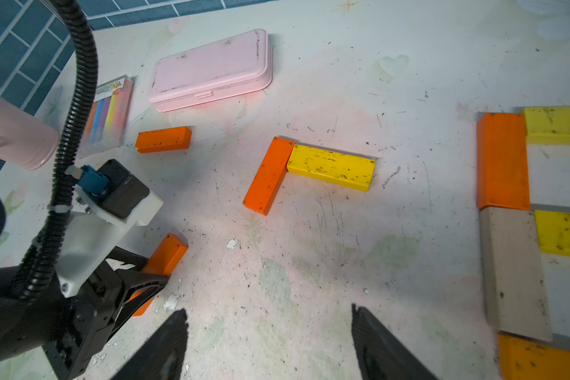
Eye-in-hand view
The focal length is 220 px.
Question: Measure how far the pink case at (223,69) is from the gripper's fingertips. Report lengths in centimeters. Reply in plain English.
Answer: Distance from the claw tips to the pink case at (223,69) is estimated at 32 cm.

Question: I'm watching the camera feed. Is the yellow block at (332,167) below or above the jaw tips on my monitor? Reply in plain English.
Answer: In the image, the yellow block at (332,167) is above the jaw tips.

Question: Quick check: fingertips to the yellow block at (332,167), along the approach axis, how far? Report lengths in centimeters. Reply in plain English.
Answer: The remaining forward travel before the fingers are even with the yellow block at (332,167) is 16 cm.

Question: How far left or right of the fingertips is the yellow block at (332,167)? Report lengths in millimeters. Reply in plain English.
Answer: With respect to the gripper tips, the lateral displacement of the yellow block at (332,167) is 73 mm to the right.

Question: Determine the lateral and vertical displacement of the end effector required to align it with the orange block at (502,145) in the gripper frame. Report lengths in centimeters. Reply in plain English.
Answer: The alignment correction needed for the orange block at (502,145) in the end effector's frame is 22 cm to the right and 4 cm up.

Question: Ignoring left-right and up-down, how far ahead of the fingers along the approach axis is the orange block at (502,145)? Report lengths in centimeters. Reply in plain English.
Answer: The orange block at (502,145) lies ahead of the gripper tips, along the gripper axis, by 13 cm.

